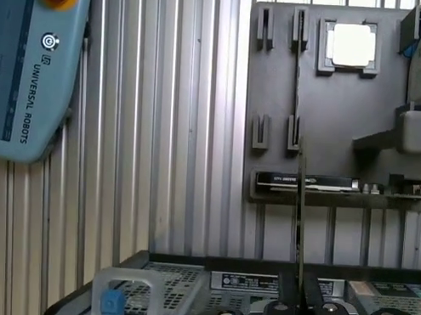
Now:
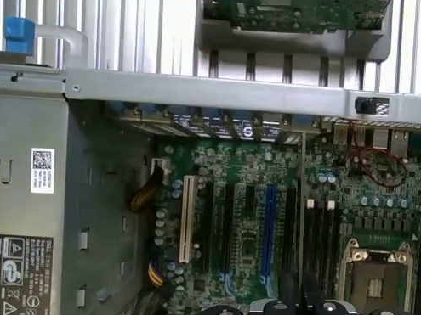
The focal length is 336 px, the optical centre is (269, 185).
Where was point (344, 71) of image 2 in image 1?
[386, 222]
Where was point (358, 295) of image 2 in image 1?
out of view
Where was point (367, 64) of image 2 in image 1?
[408, 214]
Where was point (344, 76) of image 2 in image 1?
[385, 227]
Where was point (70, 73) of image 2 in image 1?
out of view
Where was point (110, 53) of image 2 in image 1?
[162, 208]
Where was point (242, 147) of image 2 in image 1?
hidden
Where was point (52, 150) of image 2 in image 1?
out of view
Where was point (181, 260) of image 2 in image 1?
out of view
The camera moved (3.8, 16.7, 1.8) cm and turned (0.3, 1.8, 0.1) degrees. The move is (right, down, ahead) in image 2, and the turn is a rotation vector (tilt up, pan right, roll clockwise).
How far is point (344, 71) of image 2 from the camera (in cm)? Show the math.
Match in image 1: (386, 222)
Lens distortion: small
Corrected for the turn = (386, 222) rotated by (-0.3, -1.8, -0.1) degrees = (374, 223)
Disparity in y = 223 - 71 = 152 px
Pixels from centre = 223 - 185 = 38 px
Depth = (focal length · move down - pixels from centre · move ahead) / disparity = (336 · 16.7 - 38 · 1.8) / 152 = (5611.2 - 68.4) / 152 = 5542.8 / 152 = 36.5 cm
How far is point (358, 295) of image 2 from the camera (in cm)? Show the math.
Match in image 1: out of view, so can't triangulate
Estimated depth ≈ 35.0 cm
